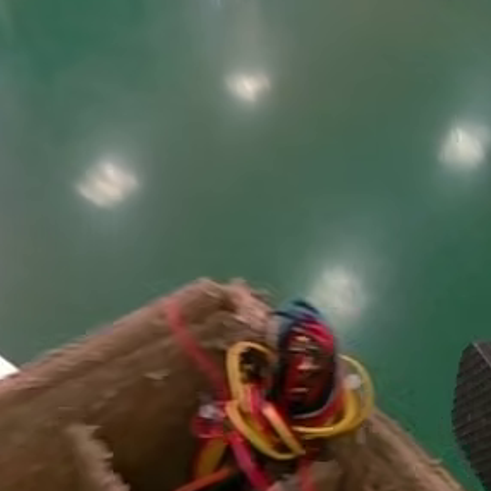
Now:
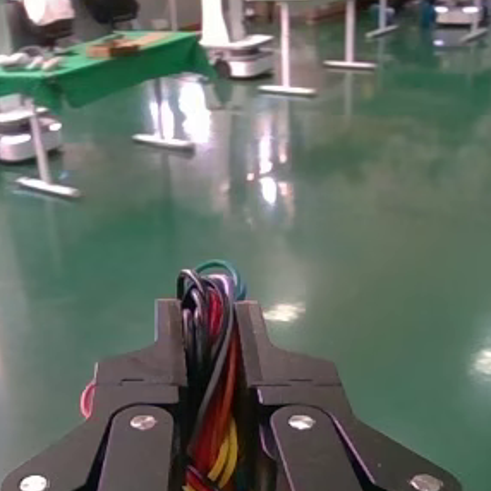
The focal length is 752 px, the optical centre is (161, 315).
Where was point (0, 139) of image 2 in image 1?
out of view
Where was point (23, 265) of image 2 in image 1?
out of view
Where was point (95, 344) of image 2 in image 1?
[49, 111]
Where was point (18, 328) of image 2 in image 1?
out of view
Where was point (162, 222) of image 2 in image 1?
out of view
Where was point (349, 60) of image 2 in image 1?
out of view
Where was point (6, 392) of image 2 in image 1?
out of view
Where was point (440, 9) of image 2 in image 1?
out of view
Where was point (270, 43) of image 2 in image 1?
out of view
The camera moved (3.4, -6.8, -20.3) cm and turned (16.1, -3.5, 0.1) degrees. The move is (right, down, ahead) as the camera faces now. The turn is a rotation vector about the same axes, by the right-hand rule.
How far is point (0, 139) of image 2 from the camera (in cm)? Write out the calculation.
Same point in image 1: out of view, so can't triangulate
Estimated depth ≈ 487.0 cm
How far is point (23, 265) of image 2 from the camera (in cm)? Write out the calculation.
Same point in image 1: out of view, so can't triangulate
Estimated depth ≈ 359.7 cm
